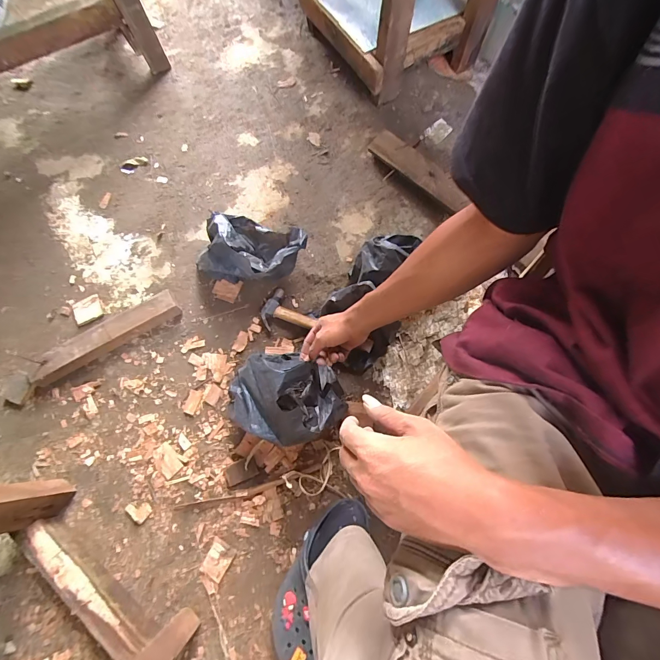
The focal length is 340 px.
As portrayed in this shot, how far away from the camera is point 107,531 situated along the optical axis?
0.625 m

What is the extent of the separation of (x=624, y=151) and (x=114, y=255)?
91.8 cm

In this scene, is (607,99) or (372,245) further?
(372,245)

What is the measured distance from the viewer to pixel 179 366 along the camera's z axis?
2.378 feet

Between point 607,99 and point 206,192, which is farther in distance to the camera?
point 206,192

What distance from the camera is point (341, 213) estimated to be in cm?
82.7

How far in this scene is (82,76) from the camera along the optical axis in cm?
101.0

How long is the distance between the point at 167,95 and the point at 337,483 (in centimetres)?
110.1

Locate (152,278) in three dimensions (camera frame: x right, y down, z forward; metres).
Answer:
(-0.411, -0.120, 0.790)

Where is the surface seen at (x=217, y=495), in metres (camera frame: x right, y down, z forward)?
(-0.211, 0.310, 0.642)

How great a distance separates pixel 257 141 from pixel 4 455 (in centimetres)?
89.9

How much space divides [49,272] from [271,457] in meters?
0.683

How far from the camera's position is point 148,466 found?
65.5cm

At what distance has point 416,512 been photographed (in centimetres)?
23.8

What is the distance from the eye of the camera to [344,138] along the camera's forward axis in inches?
35.37

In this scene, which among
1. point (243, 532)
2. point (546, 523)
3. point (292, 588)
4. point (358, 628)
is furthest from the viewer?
point (243, 532)

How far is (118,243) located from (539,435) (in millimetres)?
912

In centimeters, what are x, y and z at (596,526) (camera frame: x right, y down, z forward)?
(16.2, 11.9, 21.0)

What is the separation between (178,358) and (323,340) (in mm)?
349

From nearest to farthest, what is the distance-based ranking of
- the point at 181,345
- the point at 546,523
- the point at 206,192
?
1. the point at 546,523
2. the point at 181,345
3. the point at 206,192

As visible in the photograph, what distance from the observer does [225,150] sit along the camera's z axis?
35.32 inches

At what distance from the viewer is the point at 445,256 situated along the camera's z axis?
0.404m

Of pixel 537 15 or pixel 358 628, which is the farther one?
pixel 358 628
